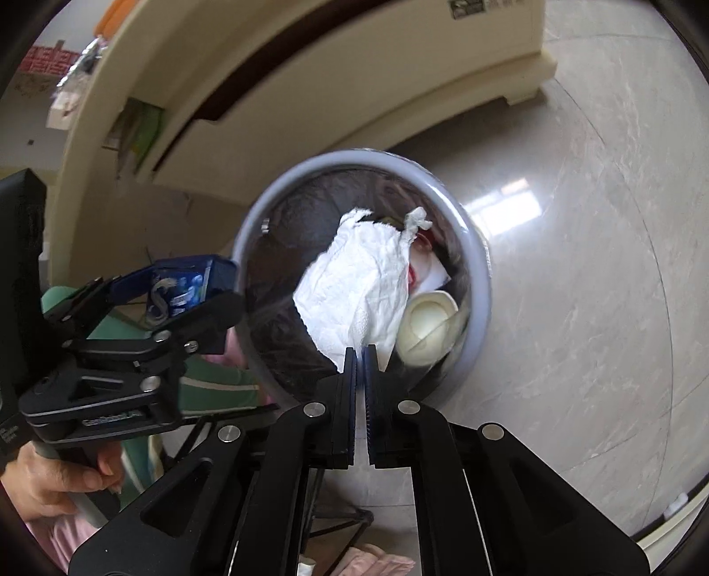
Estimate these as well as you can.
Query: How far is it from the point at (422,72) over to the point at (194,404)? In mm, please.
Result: Around 530 millimetres.
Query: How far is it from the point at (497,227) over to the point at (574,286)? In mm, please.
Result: Around 156 millimetres.
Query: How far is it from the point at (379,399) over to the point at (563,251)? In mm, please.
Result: Around 398 millimetres.
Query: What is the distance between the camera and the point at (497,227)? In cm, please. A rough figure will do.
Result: Depth: 37 centimetres.
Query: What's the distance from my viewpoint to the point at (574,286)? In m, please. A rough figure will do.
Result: The point at (574,286) sits about 0.32 metres away.
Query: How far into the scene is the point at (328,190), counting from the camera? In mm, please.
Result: Roughly 249 millimetres from the viewpoint.
